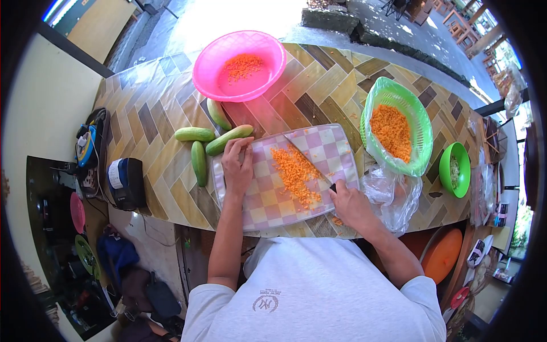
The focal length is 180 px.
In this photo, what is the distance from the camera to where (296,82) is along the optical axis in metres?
0.47

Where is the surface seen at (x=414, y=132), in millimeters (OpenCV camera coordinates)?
(411, -97, 373)

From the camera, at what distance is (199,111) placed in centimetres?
46.8

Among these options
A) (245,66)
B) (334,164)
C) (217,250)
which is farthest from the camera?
(245,66)

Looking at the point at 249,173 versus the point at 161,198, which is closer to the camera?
the point at 249,173

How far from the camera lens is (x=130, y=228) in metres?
0.63

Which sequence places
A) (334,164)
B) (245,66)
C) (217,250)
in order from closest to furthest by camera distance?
(217,250) → (334,164) → (245,66)

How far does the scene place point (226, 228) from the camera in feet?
1.21

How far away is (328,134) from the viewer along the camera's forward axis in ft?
1.38

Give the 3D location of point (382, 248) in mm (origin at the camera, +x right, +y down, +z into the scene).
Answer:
(230, 170, 281)

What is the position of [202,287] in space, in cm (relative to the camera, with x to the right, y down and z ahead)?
(-14.7, 25.8, 28.6)

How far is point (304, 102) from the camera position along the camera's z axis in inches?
18.00

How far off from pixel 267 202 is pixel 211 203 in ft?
0.49

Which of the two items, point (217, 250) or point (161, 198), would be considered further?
point (161, 198)

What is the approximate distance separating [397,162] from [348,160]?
0.442 feet

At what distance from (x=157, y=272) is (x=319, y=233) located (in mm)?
793

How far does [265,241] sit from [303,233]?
0.10 m

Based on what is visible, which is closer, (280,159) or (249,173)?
(249,173)

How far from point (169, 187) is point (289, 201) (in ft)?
1.12

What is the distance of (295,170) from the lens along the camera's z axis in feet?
1.39

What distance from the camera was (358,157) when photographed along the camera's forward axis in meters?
0.44

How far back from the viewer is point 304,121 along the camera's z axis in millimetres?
451

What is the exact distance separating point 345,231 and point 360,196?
134 millimetres
